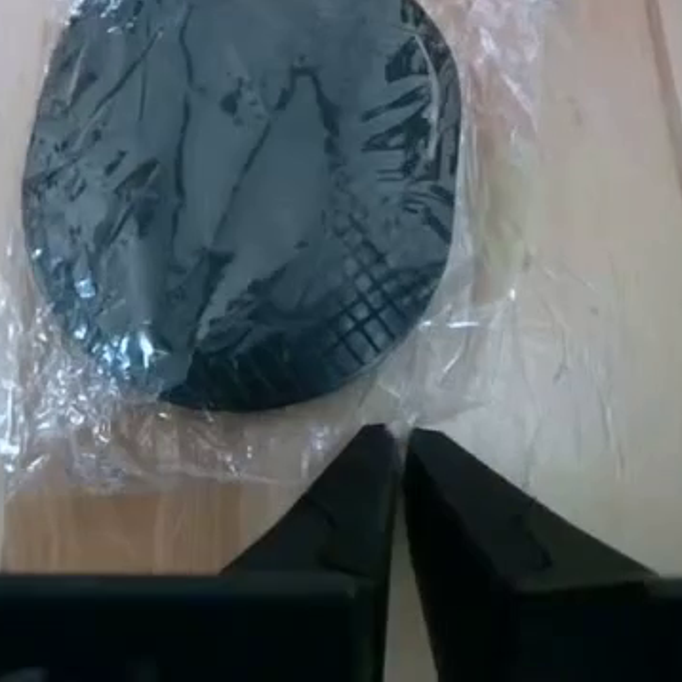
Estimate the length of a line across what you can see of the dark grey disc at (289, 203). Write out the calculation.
True size ≈ 7.6 cm
Edges: (23, 203), (452, 203)
Size in pixels = 452 − 23 = 429 px
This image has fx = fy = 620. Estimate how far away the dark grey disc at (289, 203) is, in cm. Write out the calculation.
Distance = focal length × true size / size in pixels = 620 × 7.6 / 429 = 11.0 cm
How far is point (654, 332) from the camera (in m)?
0.116
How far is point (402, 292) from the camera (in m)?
0.107
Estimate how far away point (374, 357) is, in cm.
10.5
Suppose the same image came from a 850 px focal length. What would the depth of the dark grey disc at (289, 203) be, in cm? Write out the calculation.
Distance = focal length × true size / size in pixels = 850 × 7.6 / 429 = 15.1 cm
